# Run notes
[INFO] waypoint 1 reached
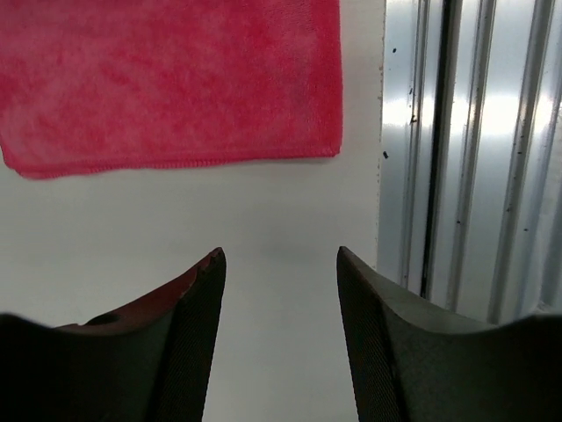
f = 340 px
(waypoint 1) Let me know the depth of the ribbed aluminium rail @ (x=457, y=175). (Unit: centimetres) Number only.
23.5
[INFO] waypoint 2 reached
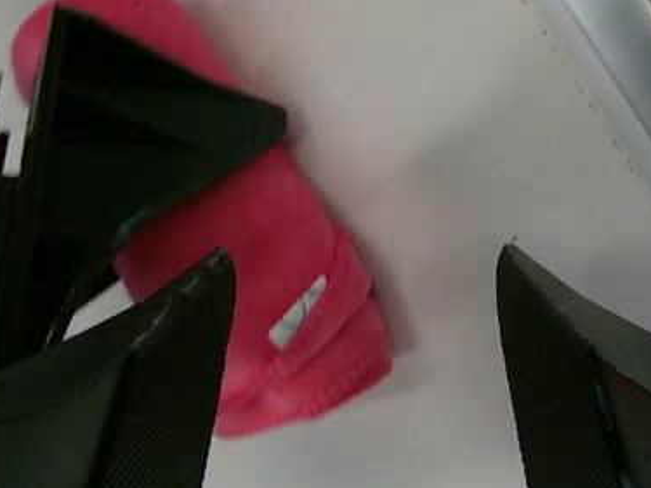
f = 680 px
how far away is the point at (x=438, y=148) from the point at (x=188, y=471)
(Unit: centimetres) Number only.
11.8
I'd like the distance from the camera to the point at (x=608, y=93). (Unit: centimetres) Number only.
16.0
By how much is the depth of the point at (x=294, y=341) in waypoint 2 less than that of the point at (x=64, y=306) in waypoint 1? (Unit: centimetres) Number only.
13.3
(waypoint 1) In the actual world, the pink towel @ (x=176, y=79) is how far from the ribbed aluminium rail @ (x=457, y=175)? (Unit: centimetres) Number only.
21.0
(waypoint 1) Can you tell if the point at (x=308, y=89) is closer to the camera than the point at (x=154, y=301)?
No.
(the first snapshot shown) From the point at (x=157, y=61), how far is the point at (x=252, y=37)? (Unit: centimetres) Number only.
7.2
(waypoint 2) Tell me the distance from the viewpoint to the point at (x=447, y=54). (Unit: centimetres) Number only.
18.4
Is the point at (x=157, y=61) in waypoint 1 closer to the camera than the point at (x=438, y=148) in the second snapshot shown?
No.
